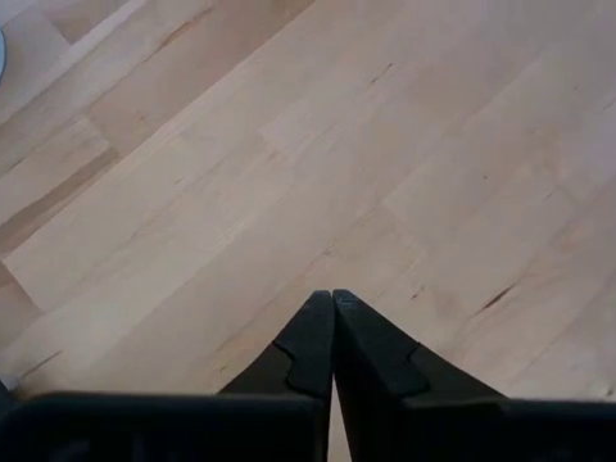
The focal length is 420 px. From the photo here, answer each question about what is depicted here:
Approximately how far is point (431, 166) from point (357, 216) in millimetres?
63

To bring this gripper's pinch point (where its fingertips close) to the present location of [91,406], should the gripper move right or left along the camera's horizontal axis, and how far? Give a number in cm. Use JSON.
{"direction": "left", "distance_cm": 2.0}

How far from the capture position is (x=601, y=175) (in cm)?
30.0

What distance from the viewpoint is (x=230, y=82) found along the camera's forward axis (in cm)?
28.7

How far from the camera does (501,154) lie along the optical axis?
29.6cm

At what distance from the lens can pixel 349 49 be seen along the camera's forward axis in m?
0.300

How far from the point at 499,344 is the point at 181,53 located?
29.0 cm

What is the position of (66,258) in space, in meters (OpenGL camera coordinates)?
(-0.154, -0.018, -0.254)

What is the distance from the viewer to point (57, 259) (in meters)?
0.253

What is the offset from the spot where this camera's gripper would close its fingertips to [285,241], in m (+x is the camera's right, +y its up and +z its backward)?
(-0.017, 0.013, -0.160)

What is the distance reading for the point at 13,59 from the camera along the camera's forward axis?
27.5cm

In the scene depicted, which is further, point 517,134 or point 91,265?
point 517,134

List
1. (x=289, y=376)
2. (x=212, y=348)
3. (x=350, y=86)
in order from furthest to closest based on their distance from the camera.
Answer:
1. (x=350, y=86)
2. (x=212, y=348)
3. (x=289, y=376)

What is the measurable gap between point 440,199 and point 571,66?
144mm

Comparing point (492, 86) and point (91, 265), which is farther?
point (492, 86)

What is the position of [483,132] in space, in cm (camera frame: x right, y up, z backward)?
(12.1, 6.8, -29.8)

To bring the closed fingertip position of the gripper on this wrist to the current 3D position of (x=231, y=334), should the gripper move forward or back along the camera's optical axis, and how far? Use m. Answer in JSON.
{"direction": "forward", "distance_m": 0.146}

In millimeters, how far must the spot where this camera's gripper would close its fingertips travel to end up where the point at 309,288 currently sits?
157

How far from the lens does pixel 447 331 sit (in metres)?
0.270

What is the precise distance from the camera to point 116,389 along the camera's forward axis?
0.798 feet

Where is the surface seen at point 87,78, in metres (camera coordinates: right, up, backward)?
(-0.153, 0.106, -0.278)

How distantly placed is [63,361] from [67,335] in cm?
1.5

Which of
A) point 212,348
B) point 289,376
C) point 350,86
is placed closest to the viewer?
point 289,376

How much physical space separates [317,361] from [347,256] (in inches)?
8.10

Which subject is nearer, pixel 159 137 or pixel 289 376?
pixel 289 376

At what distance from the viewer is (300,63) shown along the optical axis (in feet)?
0.967

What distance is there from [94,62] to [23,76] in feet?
0.162
